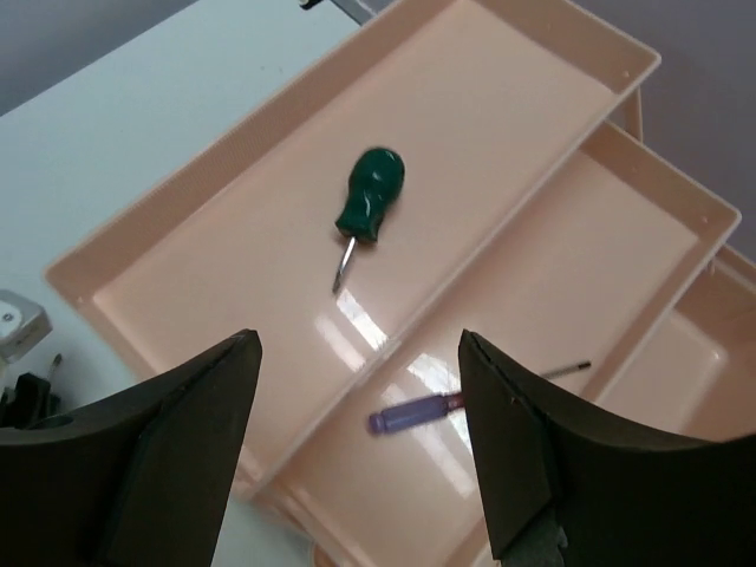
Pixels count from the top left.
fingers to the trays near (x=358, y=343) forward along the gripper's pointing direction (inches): 2.7
